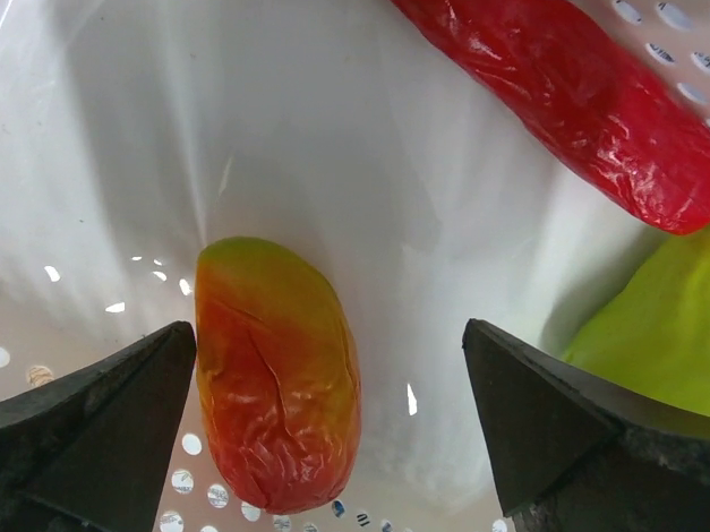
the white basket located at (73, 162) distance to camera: 14 cm
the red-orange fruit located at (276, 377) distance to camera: 14 cm
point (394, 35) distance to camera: 13 cm
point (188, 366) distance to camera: 14 cm
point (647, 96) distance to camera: 13 cm
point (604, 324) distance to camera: 17 cm
